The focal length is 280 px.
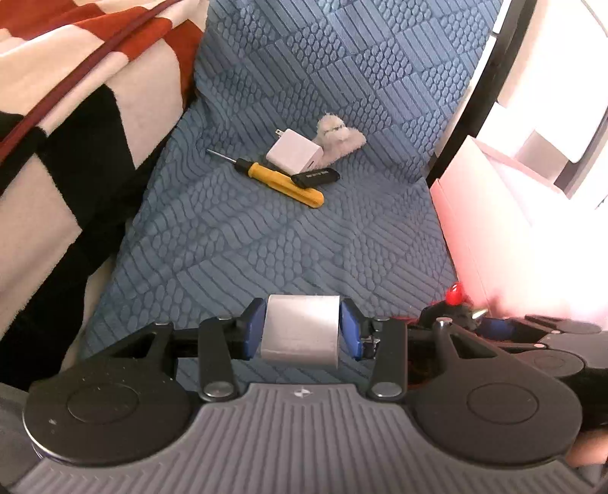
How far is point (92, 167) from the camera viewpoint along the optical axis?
180mm

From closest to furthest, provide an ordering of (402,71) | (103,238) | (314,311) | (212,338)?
(212,338) → (314,311) → (103,238) → (402,71)

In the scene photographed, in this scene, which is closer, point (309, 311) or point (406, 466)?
point (406, 466)

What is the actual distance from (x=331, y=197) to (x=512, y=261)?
22.6 centimetres

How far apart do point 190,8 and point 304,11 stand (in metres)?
0.159

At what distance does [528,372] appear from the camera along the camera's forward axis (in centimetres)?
5.4

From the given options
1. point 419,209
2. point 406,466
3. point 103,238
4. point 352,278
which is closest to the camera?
point 406,466

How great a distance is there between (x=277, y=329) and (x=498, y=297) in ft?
0.846

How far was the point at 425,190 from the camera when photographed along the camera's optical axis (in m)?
0.406

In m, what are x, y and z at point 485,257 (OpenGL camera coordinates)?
(0.211, -0.020, -0.288)

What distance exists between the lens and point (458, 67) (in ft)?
0.951

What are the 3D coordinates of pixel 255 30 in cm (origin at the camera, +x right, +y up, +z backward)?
(-6.1, 25.5, -27.4)

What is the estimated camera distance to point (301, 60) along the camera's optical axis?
12.10 inches

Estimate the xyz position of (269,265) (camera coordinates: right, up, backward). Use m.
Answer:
(-0.032, -0.023, -0.262)

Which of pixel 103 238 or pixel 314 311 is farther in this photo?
pixel 103 238

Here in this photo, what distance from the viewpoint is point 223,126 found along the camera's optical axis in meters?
0.326

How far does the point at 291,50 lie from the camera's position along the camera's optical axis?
0.298 metres

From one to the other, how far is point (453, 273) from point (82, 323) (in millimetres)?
405

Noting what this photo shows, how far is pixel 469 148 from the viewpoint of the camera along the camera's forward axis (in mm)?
331

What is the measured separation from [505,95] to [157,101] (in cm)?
46.8

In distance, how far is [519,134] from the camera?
25.18 inches

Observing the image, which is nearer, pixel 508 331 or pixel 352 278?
pixel 508 331

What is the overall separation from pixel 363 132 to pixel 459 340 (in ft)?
1.130
